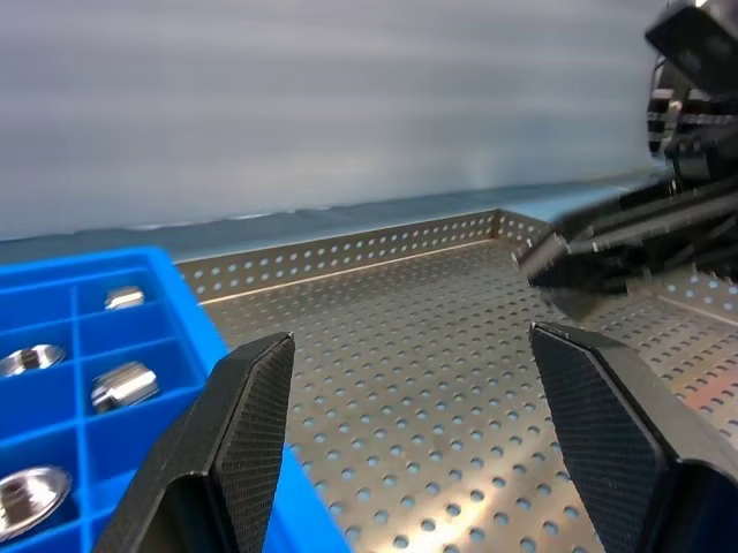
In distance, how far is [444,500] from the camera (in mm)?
212

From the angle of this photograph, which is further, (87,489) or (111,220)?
(111,220)

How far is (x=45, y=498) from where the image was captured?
0.18m

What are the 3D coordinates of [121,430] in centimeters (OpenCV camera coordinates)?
(-10.9, 6.6, 19.6)

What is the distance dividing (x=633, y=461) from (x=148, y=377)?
0.22 metres

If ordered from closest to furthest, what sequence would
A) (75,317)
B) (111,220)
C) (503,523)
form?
(503,523) < (75,317) < (111,220)

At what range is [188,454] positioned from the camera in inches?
2.50

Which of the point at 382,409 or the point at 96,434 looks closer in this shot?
the point at 96,434

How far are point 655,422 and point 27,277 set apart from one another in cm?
34.7

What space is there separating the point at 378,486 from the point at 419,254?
321 millimetres

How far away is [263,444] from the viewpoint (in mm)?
81

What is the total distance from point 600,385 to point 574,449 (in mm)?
17

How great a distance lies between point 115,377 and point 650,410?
233 millimetres

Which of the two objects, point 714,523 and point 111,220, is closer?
point 714,523

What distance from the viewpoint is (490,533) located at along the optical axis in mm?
197

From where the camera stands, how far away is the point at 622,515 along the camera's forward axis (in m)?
0.07

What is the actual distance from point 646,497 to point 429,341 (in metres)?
0.28

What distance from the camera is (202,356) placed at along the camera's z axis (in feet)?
0.68

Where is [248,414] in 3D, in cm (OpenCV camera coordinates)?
(-2.0, 2.2, 7.4)

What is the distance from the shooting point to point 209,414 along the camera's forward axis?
71mm

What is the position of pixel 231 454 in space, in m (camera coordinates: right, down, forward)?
(-0.020, 0.026, 0.066)

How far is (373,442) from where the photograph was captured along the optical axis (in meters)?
0.24

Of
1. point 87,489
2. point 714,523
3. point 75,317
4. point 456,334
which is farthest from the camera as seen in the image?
point 456,334
